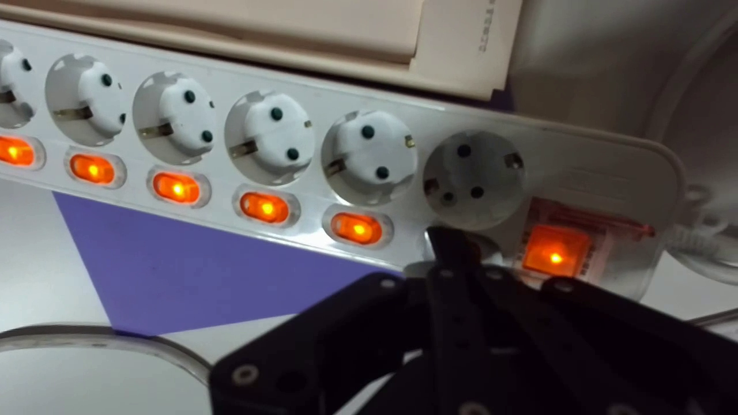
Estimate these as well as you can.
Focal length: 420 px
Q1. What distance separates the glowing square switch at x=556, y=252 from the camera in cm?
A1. 17.1 centimeters from the camera.

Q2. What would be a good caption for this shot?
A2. A dark gripper reaches toward a white power strip with glowing orange switches.

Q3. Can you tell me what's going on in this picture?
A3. A white power strip with a row of round sockets and glowing orange switches lies across a surface with white and purple areas. A dark gripper reaches in from the bottom, close to the right end of the strip. Something beige sits along the top edge, and pale cables curve along the sides.

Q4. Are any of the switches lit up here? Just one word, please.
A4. Yes

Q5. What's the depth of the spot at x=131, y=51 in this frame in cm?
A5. 17.3 centimeters from the camera.

